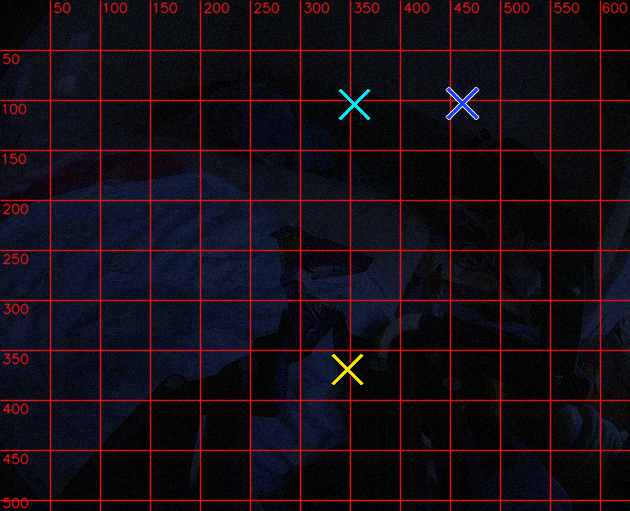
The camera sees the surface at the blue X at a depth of 1264 mm.
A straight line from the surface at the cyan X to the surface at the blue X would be 839 mm long.
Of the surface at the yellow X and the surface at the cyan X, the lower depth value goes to the surface at the yellow X.
